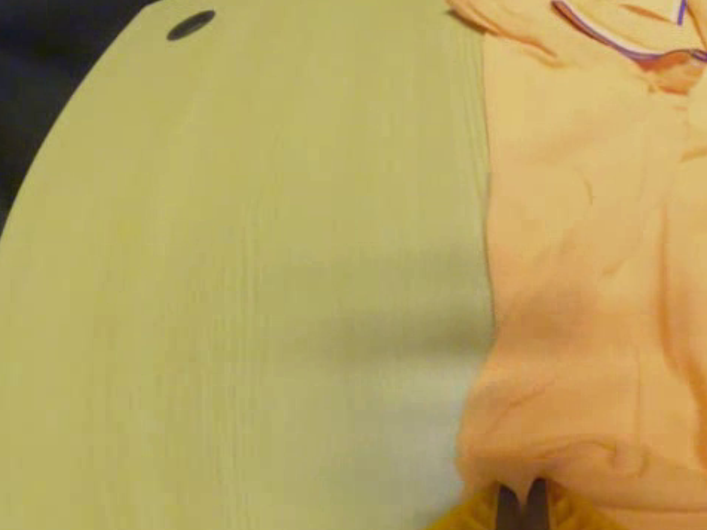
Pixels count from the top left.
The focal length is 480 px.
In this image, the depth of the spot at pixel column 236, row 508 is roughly 19.2 cm.
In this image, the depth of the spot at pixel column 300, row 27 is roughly 39.0 cm.
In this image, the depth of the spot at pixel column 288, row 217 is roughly 26.6 cm.
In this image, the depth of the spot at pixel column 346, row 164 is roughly 27.5 cm.
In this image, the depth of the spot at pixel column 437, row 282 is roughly 21.6 cm.
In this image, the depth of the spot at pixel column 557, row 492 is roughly 12.2 cm.
